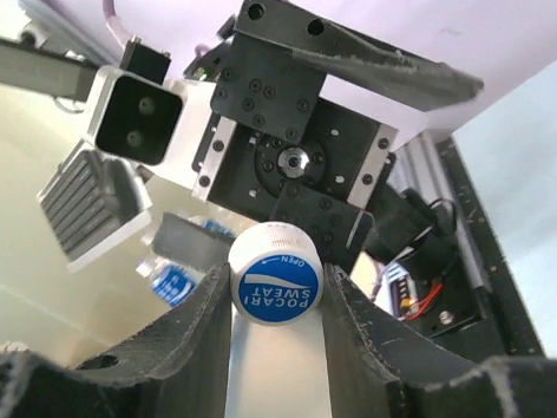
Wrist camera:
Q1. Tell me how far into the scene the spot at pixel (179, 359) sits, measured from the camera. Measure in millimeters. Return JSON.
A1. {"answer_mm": 74}

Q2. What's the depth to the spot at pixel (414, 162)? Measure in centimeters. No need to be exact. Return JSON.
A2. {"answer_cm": 78}

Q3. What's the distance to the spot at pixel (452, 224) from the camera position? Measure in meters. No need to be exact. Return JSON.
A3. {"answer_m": 0.59}

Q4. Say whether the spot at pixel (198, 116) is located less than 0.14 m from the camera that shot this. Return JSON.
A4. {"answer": false}

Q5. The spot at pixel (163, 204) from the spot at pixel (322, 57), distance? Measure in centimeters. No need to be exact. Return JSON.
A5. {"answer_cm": 72}

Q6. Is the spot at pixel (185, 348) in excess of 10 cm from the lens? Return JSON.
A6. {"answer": false}

